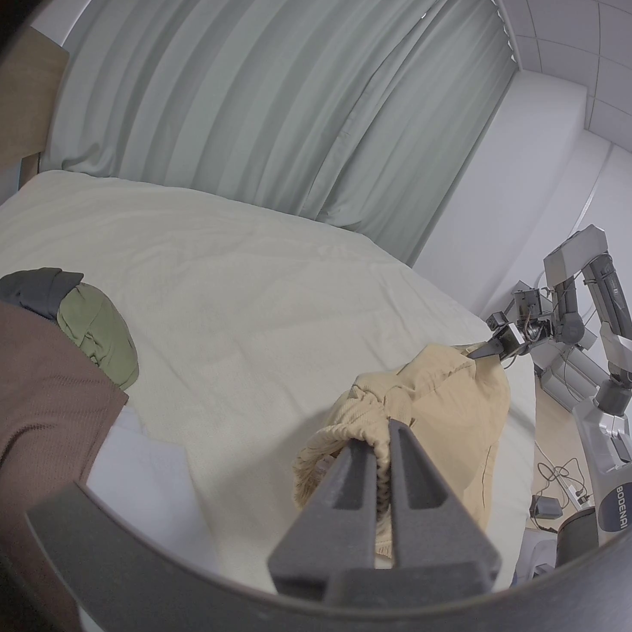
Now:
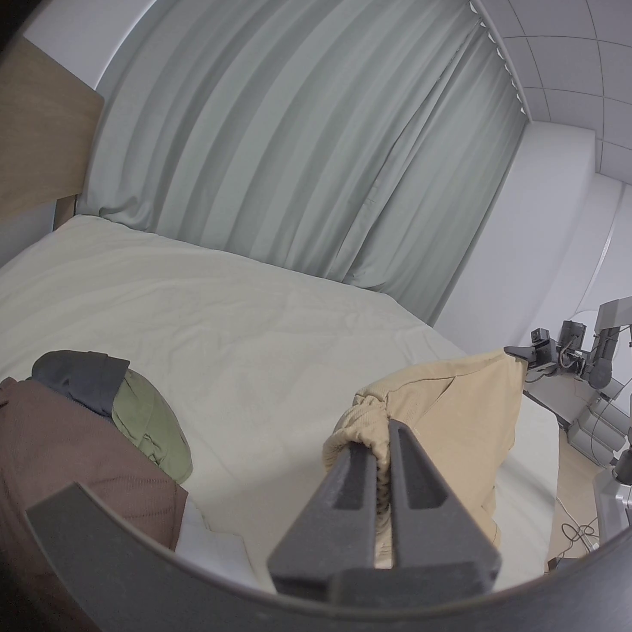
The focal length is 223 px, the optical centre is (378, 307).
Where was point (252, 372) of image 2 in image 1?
[212, 284]
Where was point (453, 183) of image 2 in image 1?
[434, 121]
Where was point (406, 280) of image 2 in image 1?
[383, 220]
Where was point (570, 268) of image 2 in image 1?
[550, 220]
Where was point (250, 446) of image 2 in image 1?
[204, 350]
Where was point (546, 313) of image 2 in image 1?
[524, 262]
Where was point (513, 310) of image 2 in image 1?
[491, 256]
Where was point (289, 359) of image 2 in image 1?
[254, 275]
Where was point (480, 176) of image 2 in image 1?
[463, 118]
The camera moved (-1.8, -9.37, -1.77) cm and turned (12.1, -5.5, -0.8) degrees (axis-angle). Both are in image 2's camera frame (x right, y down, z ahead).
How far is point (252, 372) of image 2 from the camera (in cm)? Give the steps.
Match in image 1: (212, 284)
Lens distortion: too large to triangulate
Depth by eye ≈ 38.6 cm
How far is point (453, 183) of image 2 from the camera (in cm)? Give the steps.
Match in image 1: (434, 121)
Lens distortion: too large to triangulate
Depth by eye ≈ 160.6 cm
